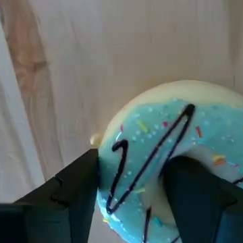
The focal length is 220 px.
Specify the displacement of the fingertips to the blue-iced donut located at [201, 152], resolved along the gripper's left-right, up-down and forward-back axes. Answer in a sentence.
To bring the fingertips to the blue-iced donut located at [201, 152], the gripper must move 26 mm right, 13 mm up and 16 mm back.
